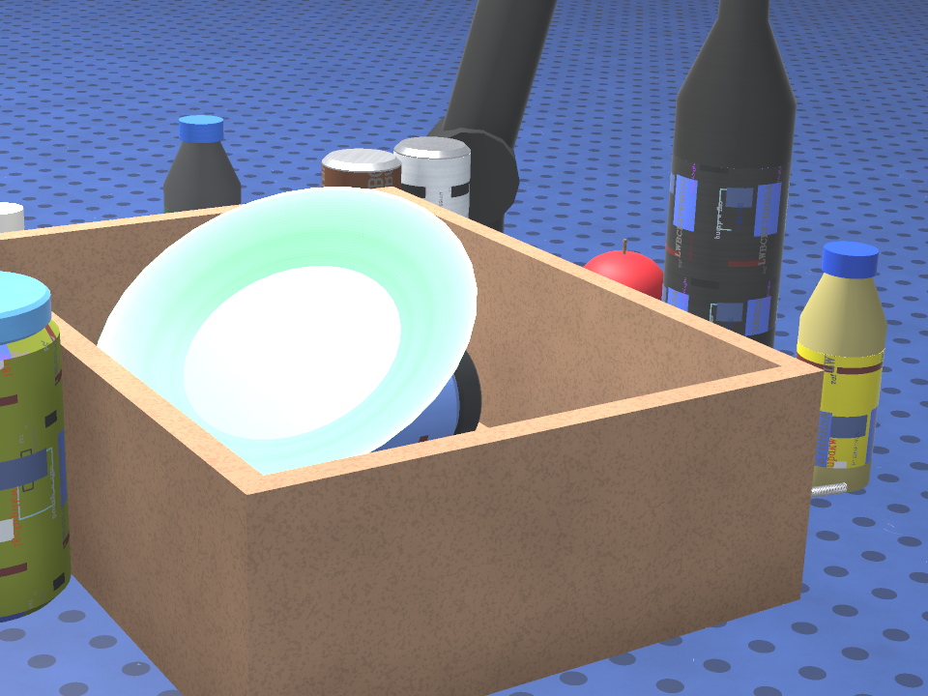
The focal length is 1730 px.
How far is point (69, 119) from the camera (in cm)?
187.4
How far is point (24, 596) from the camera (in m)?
0.80
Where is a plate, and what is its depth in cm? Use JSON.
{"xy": [302, 323], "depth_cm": 95.1}
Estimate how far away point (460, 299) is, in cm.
91.5
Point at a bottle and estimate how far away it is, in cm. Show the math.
Location: (847, 360)
Endpoints: (825, 485), (852, 242)
Size in pixels = sqrt((852 - 825)^2 + (485 - 242)^2) = 244 px
True size ≈ 13.8 cm
Distance from the camera = focal length * true size / size in pixels = 1730 * 13.8 / 244 = 97.8 cm
